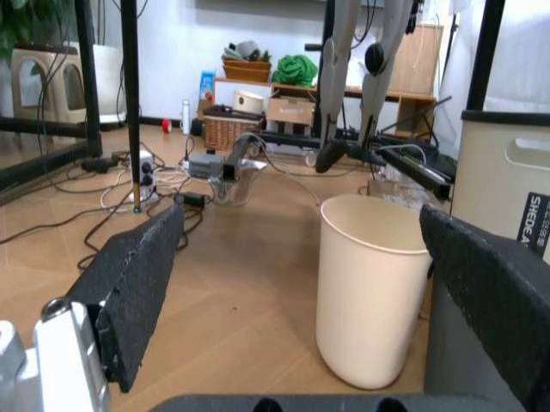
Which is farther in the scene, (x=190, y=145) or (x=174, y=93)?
(x=174, y=93)

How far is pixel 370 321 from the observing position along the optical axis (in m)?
0.493

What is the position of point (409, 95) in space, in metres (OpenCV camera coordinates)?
(1.079, -0.667, 2.220)

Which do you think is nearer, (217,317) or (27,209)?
(217,317)

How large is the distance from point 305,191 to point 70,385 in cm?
147.9

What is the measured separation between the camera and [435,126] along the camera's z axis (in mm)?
2206

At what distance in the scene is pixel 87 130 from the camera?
1.626 metres

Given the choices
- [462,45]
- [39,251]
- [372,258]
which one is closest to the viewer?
[372,258]

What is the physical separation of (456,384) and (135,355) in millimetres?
526

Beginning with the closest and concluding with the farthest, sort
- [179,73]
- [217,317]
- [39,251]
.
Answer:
[217,317], [39,251], [179,73]

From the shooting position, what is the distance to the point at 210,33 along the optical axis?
2451mm

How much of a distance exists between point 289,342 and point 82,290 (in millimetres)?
613

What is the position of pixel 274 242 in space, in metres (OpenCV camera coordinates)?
(0.001, 0.098, 1.029)

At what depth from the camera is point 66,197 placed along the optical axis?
1165 mm

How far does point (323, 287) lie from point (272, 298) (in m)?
0.245

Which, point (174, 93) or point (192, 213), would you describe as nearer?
point (192, 213)

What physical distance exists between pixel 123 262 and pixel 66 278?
86.6 cm

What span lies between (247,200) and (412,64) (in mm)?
1695

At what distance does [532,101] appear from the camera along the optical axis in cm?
137.3

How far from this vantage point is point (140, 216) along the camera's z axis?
43.20 inches

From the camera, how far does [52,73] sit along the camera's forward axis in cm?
177.1

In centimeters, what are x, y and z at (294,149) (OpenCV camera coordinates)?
(14.8, -31.8, 206.9)

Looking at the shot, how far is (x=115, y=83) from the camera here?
2268mm
